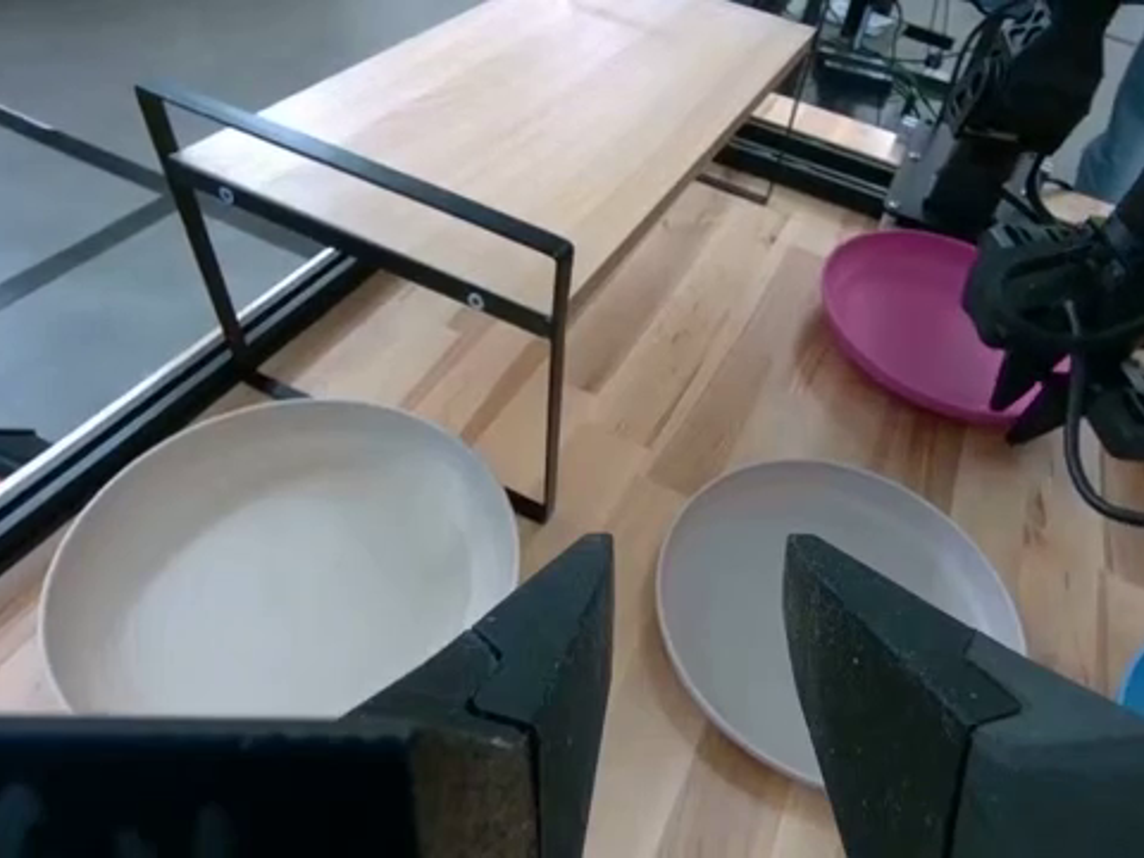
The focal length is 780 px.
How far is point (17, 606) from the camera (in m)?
0.344
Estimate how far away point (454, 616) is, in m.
0.372
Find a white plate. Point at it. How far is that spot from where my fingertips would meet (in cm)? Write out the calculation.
Where the fingertips would meet: at (710, 570), depth: about 11.0 cm
White plate: at (287, 556), depth: about 38.1 cm
Forward = object depth - fingertip depth = 38.1 - 11.0 = 27.1 cm
Right of the fingertips: about -18.4 cm
Down from the fingertips: about 4.1 cm
Distance = sqrt(forward^2 + right^2 + down^2) = sqrt(27.1^2 + (-18.4)^2 + 4.1^2) = 33.0 cm
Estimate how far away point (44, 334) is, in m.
1.616
